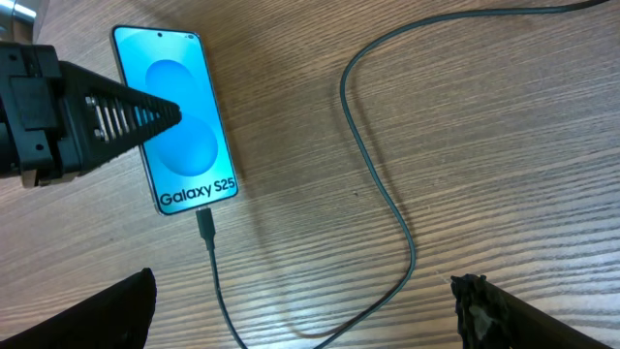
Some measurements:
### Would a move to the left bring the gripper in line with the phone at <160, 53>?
yes

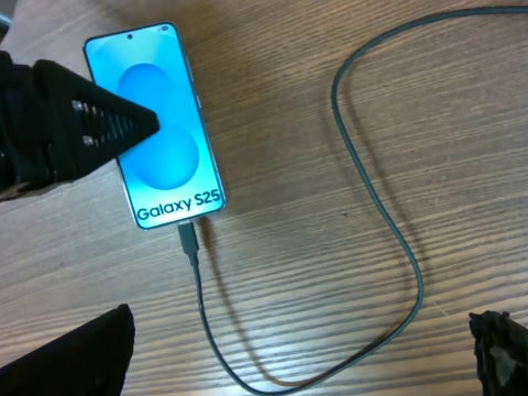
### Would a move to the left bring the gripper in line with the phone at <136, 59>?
yes

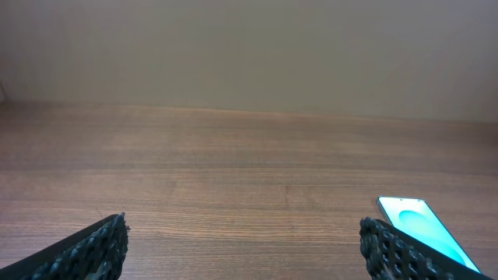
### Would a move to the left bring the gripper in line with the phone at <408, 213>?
no

